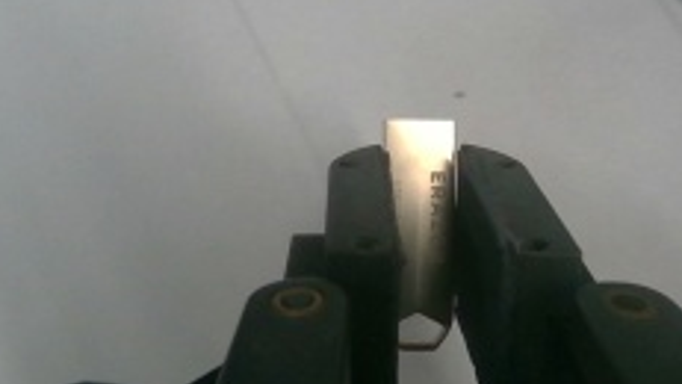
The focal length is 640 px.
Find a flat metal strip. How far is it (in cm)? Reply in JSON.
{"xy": [423, 184], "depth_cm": 9.9}
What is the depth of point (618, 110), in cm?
15.0
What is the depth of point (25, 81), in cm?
16.9
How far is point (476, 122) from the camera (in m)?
0.153
